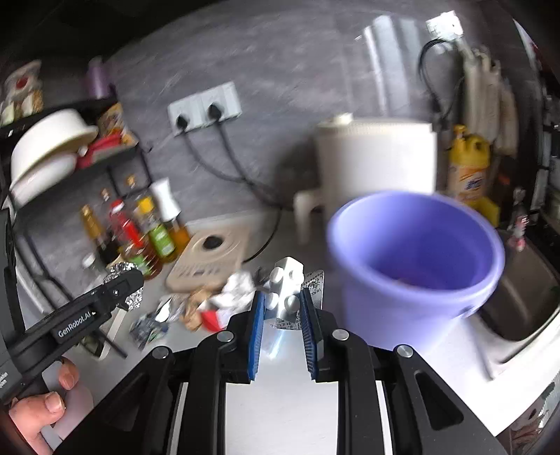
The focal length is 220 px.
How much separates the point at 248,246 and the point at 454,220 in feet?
1.409

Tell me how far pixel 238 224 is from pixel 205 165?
18.0cm

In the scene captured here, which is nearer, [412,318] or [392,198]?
[412,318]

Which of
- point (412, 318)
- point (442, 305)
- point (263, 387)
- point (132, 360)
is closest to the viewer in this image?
point (442, 305)

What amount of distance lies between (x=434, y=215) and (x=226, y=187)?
0.468 m

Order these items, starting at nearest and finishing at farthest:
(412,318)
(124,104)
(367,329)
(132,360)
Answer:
(412,318), (367,329), (132,360), (124,104)

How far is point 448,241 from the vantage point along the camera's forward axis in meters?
0.228

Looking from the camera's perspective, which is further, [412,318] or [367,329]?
[367,329]

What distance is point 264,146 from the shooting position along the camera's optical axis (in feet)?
1.557

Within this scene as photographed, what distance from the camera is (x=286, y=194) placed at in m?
0.539

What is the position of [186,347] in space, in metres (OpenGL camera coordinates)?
(-0.155, -0.179, -0.303)

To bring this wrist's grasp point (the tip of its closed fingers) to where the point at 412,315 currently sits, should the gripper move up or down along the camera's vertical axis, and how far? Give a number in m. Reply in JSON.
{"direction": "down", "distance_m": 0.019}

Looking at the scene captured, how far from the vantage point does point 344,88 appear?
15.17 inches

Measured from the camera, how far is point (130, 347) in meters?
0.305

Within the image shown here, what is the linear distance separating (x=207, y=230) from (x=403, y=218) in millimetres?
487

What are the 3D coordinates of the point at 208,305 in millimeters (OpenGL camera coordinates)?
(-117, -108, -328)

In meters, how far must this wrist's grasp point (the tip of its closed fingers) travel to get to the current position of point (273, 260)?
0.329

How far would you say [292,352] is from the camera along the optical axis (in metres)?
0.274

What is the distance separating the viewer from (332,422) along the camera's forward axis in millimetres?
178

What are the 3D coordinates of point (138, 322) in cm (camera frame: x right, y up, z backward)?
(-24.9, -14.5, -30.0)

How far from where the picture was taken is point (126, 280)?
142mm

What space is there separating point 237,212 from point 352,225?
1.262 ft

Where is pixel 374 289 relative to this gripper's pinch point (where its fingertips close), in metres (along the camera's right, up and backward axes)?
(0.067, 0.000, -0.013)

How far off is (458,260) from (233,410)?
1.149 ft

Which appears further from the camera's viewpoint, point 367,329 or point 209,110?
point 209,110

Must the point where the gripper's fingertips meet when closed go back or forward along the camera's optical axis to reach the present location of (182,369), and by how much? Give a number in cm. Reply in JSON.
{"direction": "back", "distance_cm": 7.2}

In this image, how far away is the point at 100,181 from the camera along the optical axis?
474 mm
